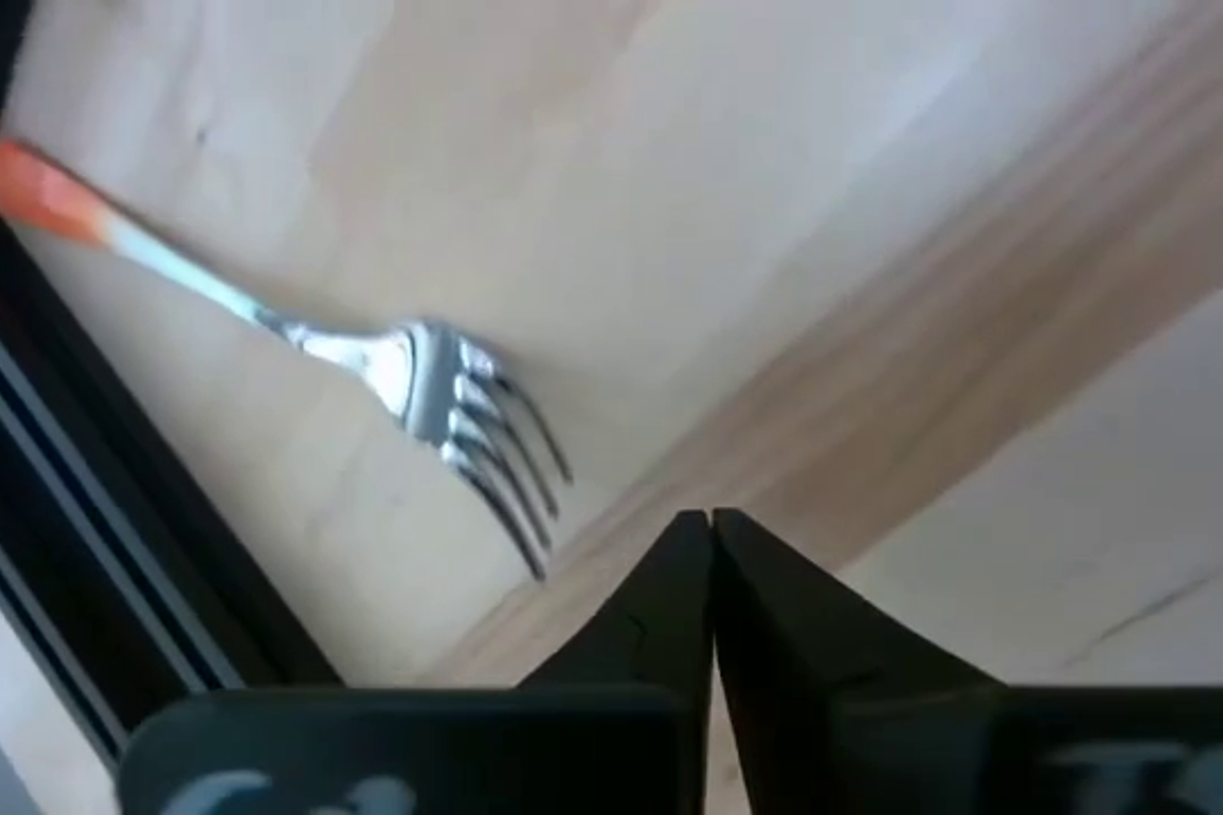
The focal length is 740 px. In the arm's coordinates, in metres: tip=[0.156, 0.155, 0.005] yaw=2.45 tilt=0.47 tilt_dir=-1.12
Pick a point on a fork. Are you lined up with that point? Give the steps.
Fork: pixel (431, 372)
Spot straight below the gripper: (744, 508)
Offset right in the image ≈ -0.065 m
Offset up in the image ≈ 0.021 m
Image right, in the arm's axes = (cos(yaw), sin(yaw)) = (cos(2.45), sin(2.45)) = (-0.770, 0.638)
Image up, in the arm's axes = (-sin(yaw), cos(yaw)) = (-0.638, -0.770)
Move = offset right · image right + offset up · image up = -0.065 · (-0.770, 0.638) + 0.021 · (-0.638, -0.770) = (0.037, -0.058) m
New position = tip + move = (0.156, 0.155) + (0.037, -0.058) = (0.193, 0.097) m
Length of the move = √(0.037² + (-0.058)²) = 0.069 m
Lined up (within 0.02 m)? 0.069 ≥ 0.02, so no
